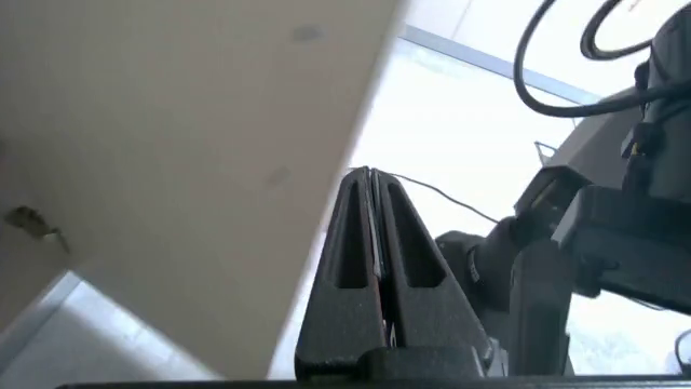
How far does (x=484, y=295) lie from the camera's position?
1.139ft

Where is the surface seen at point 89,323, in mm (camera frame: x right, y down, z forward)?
(-485, 235, 648)

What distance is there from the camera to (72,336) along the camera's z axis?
2.047ft

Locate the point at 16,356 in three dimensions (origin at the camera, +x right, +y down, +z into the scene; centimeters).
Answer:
(-55.2, 26.3, 57.5)

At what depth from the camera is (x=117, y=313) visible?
2.213 feet

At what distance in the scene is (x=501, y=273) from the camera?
331 millimetres

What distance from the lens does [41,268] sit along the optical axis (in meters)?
0.578

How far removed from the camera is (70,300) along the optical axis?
2.172 feet

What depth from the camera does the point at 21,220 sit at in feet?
1.796

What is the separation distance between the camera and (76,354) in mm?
610

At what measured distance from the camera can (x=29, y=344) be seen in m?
0.592
